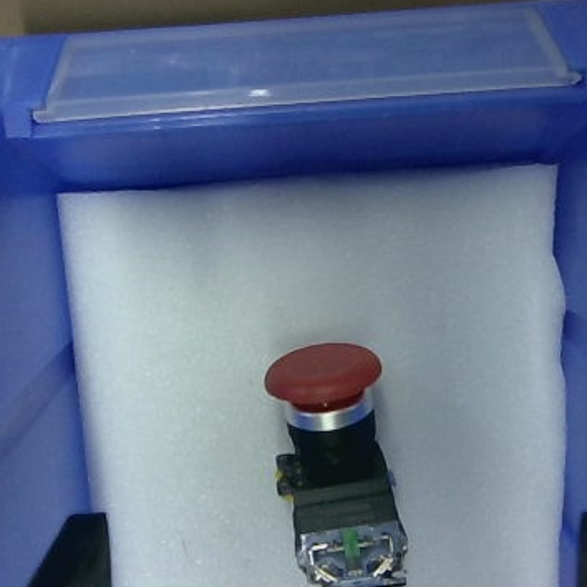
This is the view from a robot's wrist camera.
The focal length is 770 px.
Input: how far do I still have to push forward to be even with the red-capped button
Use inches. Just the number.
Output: 3.5
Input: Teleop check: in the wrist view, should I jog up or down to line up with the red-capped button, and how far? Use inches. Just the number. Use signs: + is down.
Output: -0.4
